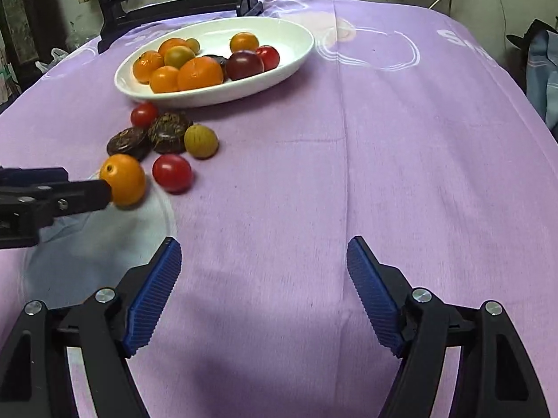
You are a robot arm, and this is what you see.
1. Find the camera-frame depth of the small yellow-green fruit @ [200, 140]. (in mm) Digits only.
211
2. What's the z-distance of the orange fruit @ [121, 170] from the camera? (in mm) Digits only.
177
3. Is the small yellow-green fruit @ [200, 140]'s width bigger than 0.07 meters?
No.
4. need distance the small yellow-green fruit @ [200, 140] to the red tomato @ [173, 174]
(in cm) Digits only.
3.9
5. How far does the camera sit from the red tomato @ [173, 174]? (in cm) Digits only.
18.6
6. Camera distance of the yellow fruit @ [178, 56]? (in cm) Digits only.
29.7
